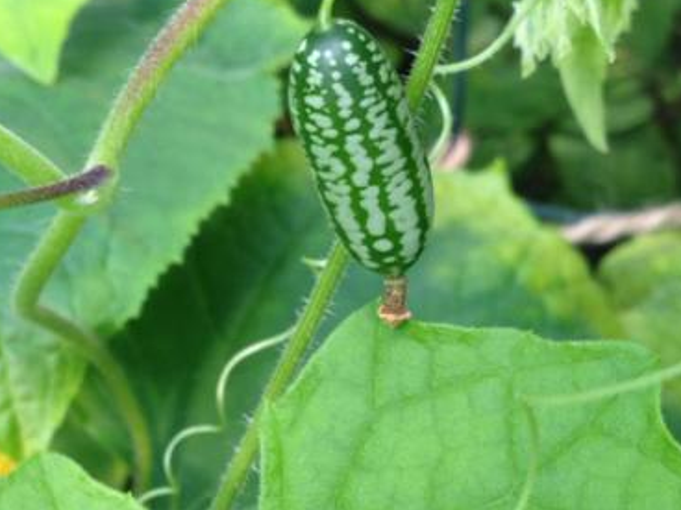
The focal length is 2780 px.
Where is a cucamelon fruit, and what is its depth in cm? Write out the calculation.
Location: (361, 148)
Opposite edges: (324, 26), (391, 318)
Apparent span = sqrt((391 - 324)**2 + (318 - 26)**2) = 300 px
True span ~ 2.7 cm
Distance from the camera = focal length * true span / apparent span = 2780 * 2.7 / 300 = 25.0 cm
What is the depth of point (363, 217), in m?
0.249
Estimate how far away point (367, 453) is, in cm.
26.7
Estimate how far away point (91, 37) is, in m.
0.368
